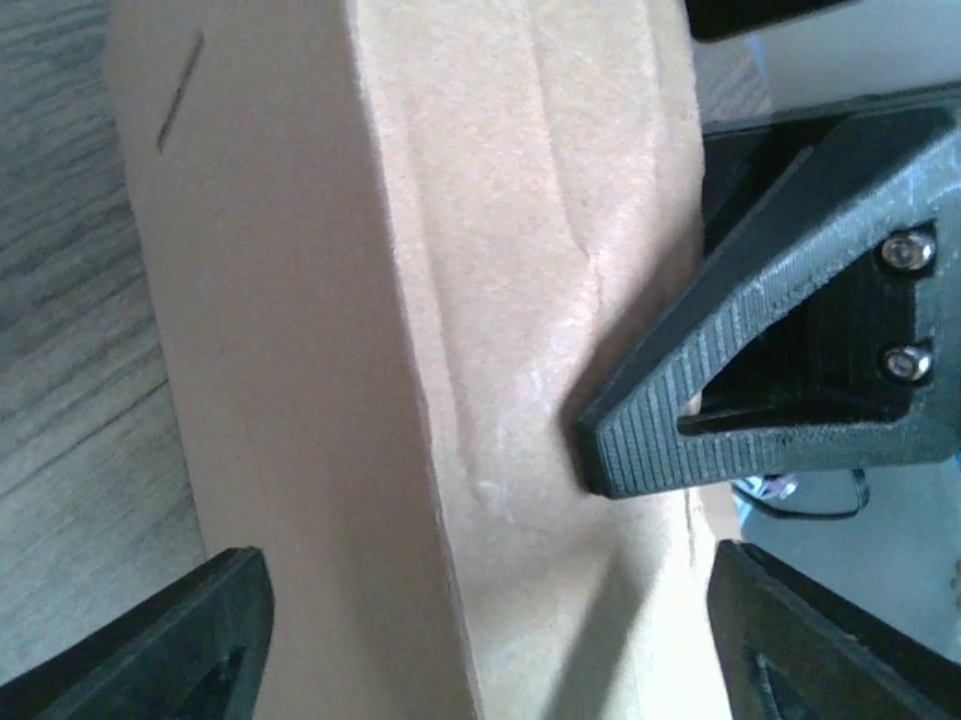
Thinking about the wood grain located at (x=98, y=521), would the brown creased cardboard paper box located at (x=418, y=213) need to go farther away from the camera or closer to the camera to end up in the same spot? Farther.
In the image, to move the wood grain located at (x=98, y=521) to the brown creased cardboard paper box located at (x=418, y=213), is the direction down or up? Up.
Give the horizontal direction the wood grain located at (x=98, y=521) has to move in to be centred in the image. Right.
